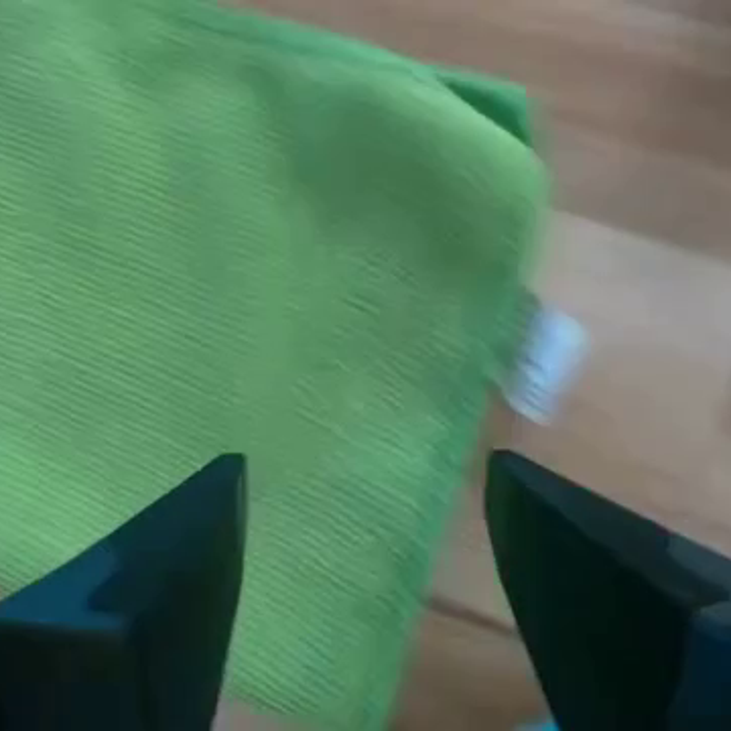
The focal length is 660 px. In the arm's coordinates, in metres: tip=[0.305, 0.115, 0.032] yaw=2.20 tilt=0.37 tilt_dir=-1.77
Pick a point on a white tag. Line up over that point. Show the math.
White tag: pixel (543, 362)
Spot straight below the gripper: (401, 434)
Gap right in the image ≈ 0.030 m
Gap up in the image ≈ 0.017 m
Image right, in the arm's axes = (cos(yaw), sin(yaw)) = (cos(2.20), sin(2.20)) = (-0.589, 0.808)
Image up, in the arm's axes = (-sin(yaw), cos(yaw)) = (-0.808, -0.589)
Move = gap right × image right + gap up × image up = 0.030 × (-0.589, 0.808) + 0.017 × (-0.808, -0.589) = (-0.031, 0.014) m
Goal = tip + move = (0.305, 0.115) + (-0.031, 0.014) = (0.274, 0.129) m
Length of the move = √((-0.031)² + 0.014²) = 0.034 m
Lined up before moving (within 0.02 m)? 0.034 ≥ 0.02, so no
